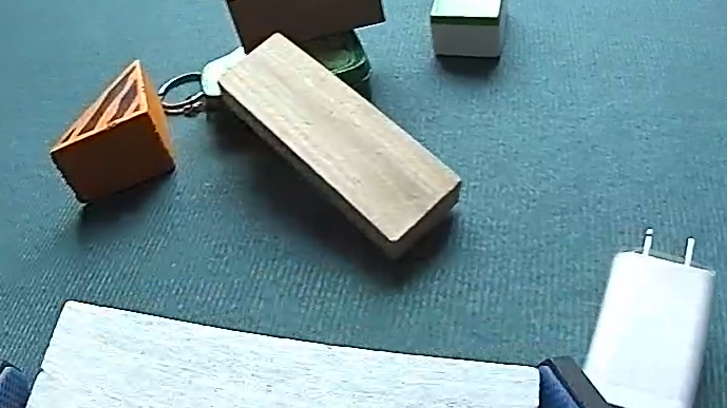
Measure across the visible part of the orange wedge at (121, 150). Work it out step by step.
Physical size ≈ 3.7 cm
Endpoints: (91, 105), (143, 183)
Apparent size = √((143 - 91)² + (183 - 105)²) = 94 px
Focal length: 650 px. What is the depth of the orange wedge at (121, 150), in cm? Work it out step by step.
Depth = focal length · physical size / apparent size = 650 · 3.7 / 94 = 25.6 cm
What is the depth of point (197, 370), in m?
0.107
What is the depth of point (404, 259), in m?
0.197
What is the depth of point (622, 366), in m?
0.133
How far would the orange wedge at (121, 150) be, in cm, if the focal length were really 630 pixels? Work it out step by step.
Depth = focal length · physical size / apparent size = 630 · 3.7 / 94 = 24.8 cm
